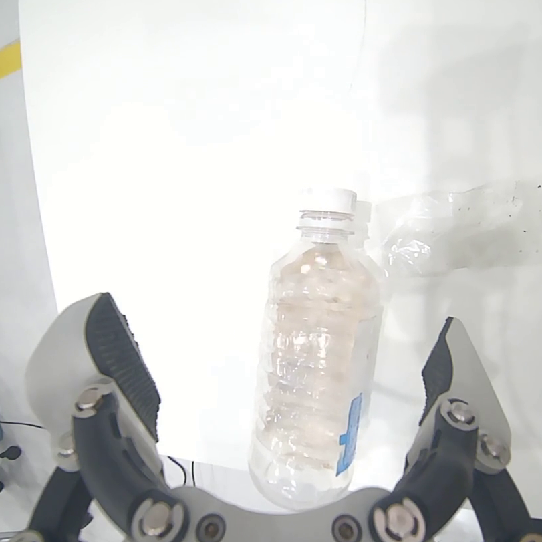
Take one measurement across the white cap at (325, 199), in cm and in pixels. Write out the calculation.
Real span ≈ 3.2 cm
Opposite edges: (302, 197), (355, 203)
Span in pixels = sqrt((355 - 302)^2 + (203 - 197)^2) = 53 px
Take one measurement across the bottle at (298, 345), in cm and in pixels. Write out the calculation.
Real span ≈ 7.1 cm
Opposite edges: (261, 341), (366, 355)
Span in pixels = sqrt((366 - 261)^2 + (355 - 341)^2) = 106 px
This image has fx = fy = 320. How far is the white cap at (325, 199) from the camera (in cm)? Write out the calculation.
Distance = focal length * real span / span in pixels = 320 * 3.2 / 53 = 19.3 cm
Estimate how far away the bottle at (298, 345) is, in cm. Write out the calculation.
Distance = focal length * real span / span in pixels = 320 * 7.1 / 106 = 21.4 cm
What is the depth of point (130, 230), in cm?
24.9
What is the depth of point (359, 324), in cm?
19.9
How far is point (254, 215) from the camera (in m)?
0.216
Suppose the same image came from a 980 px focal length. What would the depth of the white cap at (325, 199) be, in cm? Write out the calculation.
Distance = focal length * real span / span in pixels = 980 * 3.2 / 53 = 59.2 cm
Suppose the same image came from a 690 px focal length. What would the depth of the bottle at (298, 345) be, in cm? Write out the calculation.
Distance = focal length * real span / span in pixels = 690 * 7.1 / 106 = 46.2 cm
